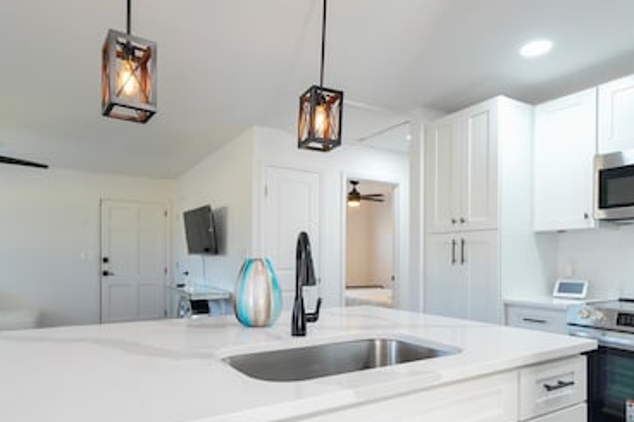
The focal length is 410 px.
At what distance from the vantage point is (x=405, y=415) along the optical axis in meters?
0.98

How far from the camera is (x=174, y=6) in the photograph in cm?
219

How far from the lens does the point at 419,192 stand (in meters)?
3.40

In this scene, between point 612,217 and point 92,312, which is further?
point 92,312

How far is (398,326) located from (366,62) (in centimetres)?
182

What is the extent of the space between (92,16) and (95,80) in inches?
28.3

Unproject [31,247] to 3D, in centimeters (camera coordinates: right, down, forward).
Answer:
(-390, 51, 526)

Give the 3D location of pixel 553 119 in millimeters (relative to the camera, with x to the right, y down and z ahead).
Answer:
(1592, -601, 2945)

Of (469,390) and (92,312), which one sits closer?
(469,390)

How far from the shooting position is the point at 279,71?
9.47ft

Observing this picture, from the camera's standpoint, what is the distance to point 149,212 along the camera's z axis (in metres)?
6.24

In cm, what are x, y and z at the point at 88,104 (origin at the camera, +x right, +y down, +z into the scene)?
(-186, -85, 325)

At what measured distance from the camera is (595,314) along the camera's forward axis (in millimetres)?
2353

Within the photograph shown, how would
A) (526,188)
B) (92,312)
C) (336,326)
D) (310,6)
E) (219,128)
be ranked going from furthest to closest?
(92,312) > (219,128) > (526,188) > (310,6) > (336,326)

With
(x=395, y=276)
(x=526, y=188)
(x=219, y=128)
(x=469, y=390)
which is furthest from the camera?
(x=395, y=276)

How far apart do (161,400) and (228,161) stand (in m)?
3.76

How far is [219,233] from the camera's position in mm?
4505

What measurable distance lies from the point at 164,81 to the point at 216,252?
2.08 metres

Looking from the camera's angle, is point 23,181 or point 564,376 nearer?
point 564,376

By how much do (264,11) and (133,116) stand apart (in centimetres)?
126

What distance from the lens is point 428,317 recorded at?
189 cm

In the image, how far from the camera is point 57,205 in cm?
550

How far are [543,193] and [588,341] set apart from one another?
1.75 meters
